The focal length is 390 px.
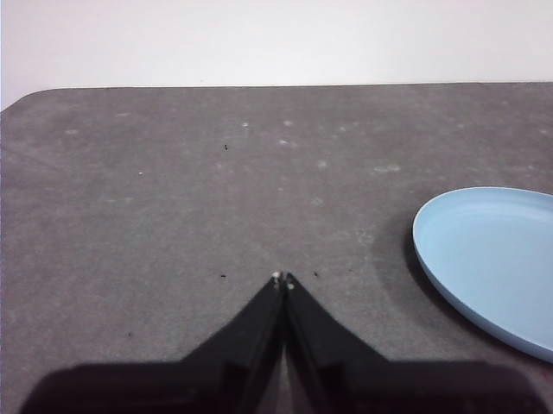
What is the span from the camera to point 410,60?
759 mm

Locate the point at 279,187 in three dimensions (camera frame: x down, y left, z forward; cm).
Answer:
(-2.2, 0.4, 42.9)

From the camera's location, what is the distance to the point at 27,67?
2.243 feet

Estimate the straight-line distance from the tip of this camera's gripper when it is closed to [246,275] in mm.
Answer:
180

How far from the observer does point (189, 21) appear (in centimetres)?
67.7

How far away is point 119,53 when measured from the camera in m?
0.69

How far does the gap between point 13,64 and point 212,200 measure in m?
0.54

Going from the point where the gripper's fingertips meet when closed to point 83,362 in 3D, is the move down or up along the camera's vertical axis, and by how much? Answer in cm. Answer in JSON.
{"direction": "down", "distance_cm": 6.8}

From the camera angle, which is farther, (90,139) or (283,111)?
(283,111)

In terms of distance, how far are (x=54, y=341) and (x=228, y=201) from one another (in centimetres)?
19.7

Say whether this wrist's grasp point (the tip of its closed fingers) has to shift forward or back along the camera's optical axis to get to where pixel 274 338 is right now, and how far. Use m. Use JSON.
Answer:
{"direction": "back", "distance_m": 0.029}

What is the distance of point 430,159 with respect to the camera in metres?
0.50

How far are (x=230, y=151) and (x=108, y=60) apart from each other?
0.36 m

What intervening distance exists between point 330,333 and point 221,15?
0.70 metres

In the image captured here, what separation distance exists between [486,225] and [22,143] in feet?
1.80

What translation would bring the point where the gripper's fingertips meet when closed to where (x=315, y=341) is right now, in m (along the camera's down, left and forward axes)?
(0.003, -0.007, -0.046)

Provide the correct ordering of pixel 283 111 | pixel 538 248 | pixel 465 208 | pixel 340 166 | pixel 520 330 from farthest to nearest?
pixel 283 111 > pixel 340 166 > pixel 465 208 > pixel 538 248 > pixel 520 330

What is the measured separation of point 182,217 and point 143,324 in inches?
5.04

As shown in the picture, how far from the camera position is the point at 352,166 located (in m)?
0.48

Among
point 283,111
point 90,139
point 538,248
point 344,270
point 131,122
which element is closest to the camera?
point 344,270

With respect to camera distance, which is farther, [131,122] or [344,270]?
[131,122]

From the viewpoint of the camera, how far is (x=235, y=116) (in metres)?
0.61

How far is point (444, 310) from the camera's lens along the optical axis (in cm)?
28.4

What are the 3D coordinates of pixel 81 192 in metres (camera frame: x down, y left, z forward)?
(-0.015, 0.207, 0.406)

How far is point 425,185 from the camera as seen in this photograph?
0.44 m

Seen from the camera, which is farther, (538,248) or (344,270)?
(538,248)

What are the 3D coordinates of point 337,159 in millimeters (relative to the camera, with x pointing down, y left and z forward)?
(-61, -68, 492)
